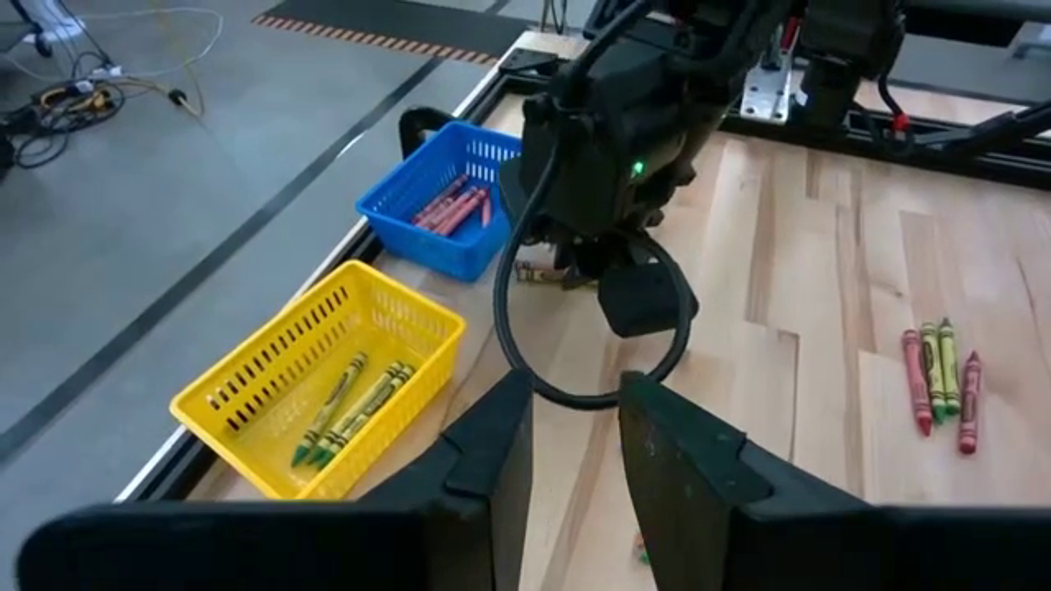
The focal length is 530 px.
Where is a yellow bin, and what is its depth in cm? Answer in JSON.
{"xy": [250, 404], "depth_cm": 35.6}
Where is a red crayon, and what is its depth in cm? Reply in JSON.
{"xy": [910, 339], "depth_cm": 41.0}
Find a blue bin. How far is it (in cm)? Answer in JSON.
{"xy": [465, 150], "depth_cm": 52.9}
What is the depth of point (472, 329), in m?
0.424
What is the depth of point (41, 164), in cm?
202.3
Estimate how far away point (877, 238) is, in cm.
49.0
